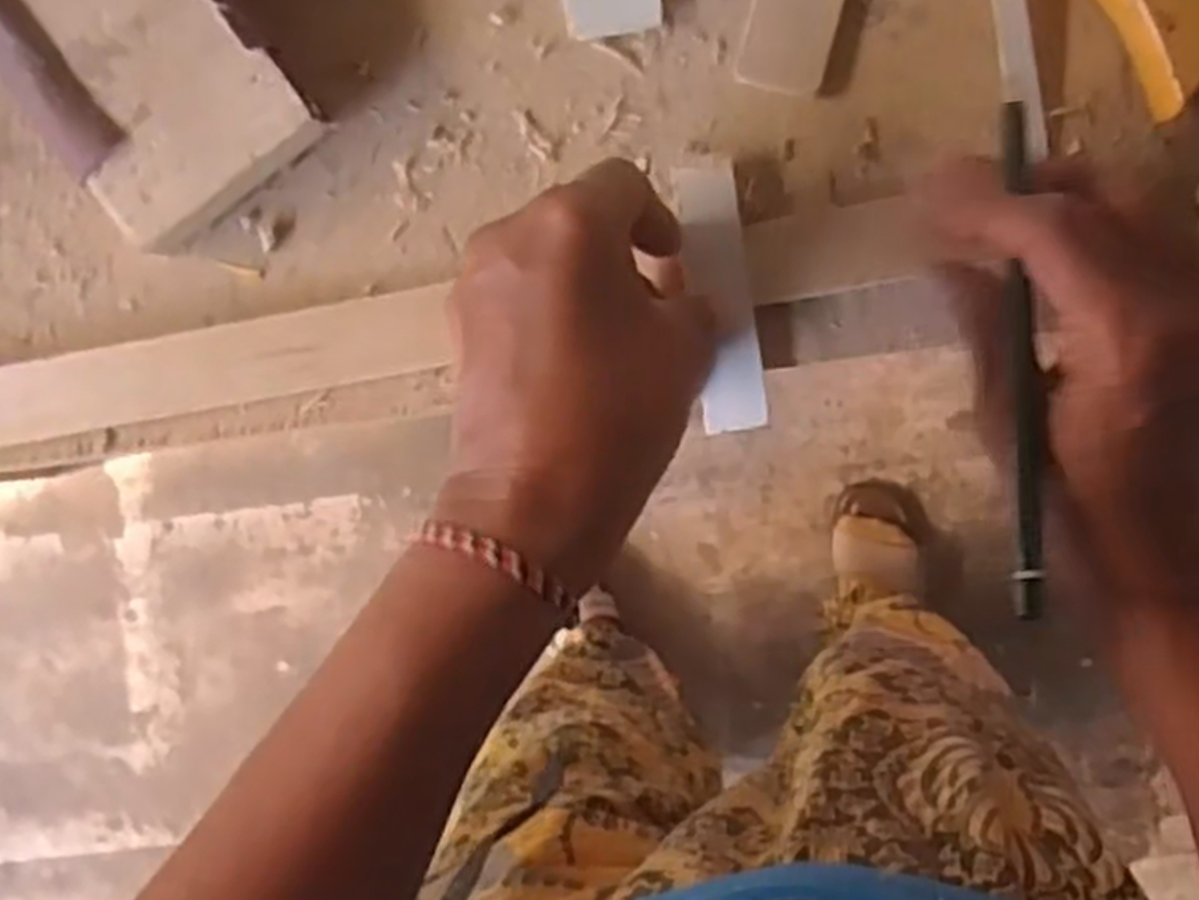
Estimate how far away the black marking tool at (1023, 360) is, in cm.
30.3
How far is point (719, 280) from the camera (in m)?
0.343
